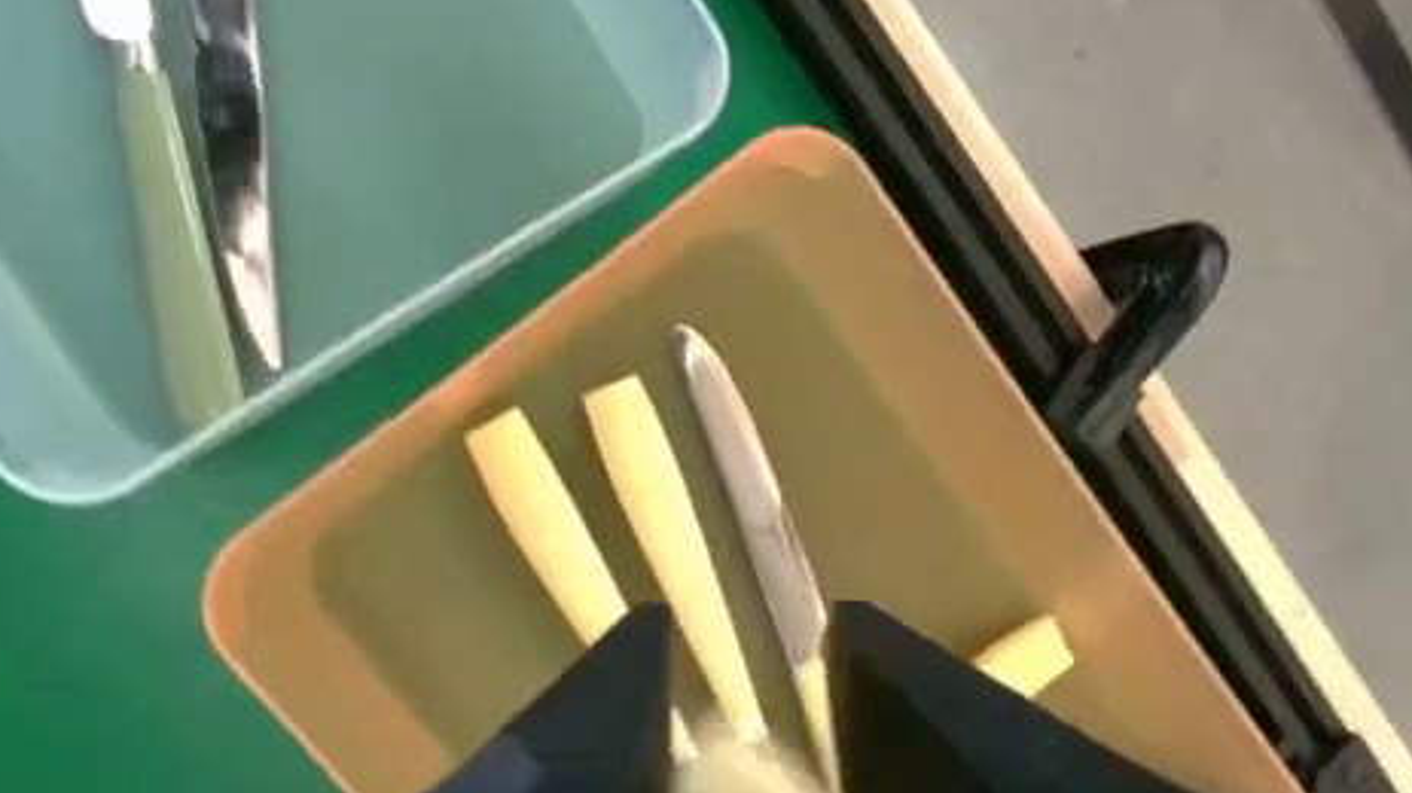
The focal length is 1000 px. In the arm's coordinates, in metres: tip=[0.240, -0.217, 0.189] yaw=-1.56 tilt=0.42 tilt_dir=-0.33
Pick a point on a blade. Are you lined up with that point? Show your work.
Blade: at (754, 516)
Spot straight below the gripper: (616, 573)
Error right in the image ≈ 0.040 m
Error up in the image ≈ 0.018 m
Image right, in the arm's axes = (cos(yaw), sin(yaw)) = (cos(-1.56), sin(-1.56)) = (0.011, -1.000)
Image up, in the arm's axes = (-sin(yaw), cos(yaw)) = (1.000, 0.011)
Move = error right × image right + error up × image up = 0.040 × (0.011, -1.000) + 0.018 × (1.000, 0.011) = (0.018, -0.040) m
Target = tip + move = (0.240, -0.217) + (0.018, -0.040) = (0.258, -0.257) m
Length of the move = √(0.018² + (-0.040)²) = 0.044 m
Lined up (within 0.02 m)? 0.044 ≥ 0.02, so no
